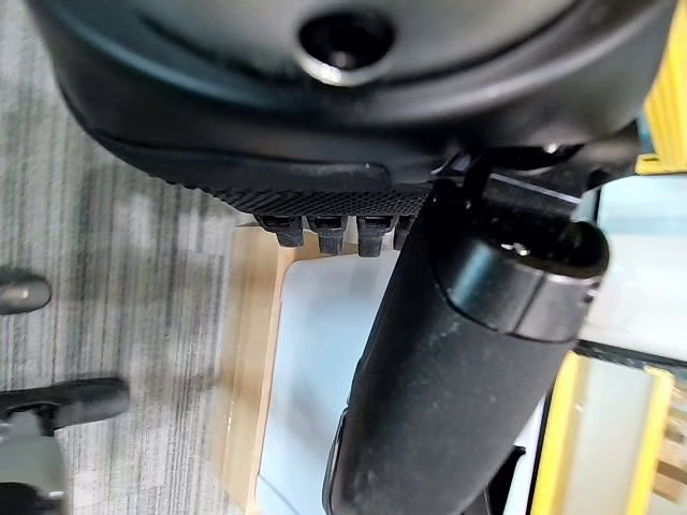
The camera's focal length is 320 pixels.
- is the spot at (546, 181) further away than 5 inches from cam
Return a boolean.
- false
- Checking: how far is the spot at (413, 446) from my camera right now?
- 8.5 centimeters.
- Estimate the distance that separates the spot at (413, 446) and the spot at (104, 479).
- Approximately 72.0 centimeters.
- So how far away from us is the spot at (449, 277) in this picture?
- It's about 6.7 centimeters away.
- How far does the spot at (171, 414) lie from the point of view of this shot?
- About 60.9 centimeters.
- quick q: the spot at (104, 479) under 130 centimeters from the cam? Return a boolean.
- true
